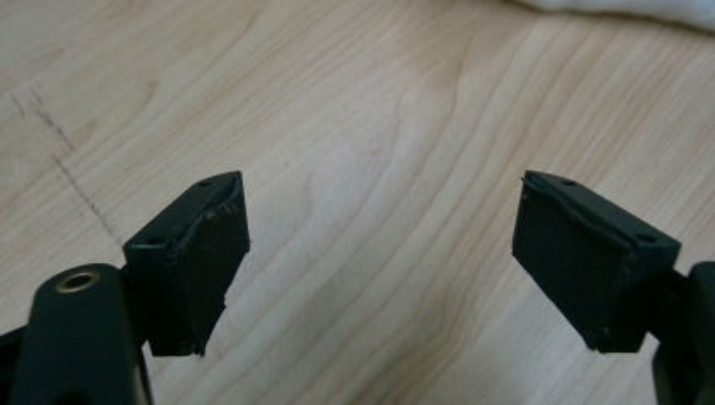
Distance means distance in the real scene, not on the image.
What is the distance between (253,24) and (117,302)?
0.171 meters

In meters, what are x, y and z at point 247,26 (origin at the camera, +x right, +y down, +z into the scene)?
(-0.058, -0.092, 0.191)

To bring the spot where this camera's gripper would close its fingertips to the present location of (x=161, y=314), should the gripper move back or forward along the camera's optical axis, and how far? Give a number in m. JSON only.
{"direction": "back", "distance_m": 0.037}

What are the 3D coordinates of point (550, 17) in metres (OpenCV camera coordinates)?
(0.097, -0.093, 0.182)

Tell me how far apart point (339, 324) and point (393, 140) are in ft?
0.254

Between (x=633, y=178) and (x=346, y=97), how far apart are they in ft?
0.400

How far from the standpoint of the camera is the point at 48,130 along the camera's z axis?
16.7 centimetres

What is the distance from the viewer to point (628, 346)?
0.245 ft

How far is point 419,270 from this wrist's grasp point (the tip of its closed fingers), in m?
0.041

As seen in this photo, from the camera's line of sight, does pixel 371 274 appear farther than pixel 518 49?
No

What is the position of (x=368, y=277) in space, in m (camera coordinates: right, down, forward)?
(0.004, 0.027, 0.131)

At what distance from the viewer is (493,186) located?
0.144 metres

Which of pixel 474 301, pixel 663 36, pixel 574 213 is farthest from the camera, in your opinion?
pixel 663 36

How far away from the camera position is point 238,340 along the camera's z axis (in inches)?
4.87

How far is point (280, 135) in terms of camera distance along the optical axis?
0.523 ft

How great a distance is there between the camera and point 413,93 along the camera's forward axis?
0.166 m

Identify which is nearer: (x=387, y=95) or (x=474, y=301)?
(x=474, y=301)

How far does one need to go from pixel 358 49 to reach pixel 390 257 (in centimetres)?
10.6

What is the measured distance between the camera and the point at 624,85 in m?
0.162

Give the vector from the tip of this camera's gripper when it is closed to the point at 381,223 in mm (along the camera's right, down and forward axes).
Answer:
(4, 13, 32)

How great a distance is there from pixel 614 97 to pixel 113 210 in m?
0.218

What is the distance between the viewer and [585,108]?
0.157m

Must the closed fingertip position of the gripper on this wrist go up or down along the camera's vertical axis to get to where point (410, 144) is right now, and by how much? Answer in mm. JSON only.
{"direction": "up", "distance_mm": 20}

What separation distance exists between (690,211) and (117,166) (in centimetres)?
22.9

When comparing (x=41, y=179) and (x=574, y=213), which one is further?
(x=41, y=179)

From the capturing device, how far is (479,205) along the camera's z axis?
0.461 ft

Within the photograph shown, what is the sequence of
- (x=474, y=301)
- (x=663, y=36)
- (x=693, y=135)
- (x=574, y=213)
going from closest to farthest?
(x=574, y=213)
(x=474, y=301)
(x=693, y=135)
(x=663, y=36)
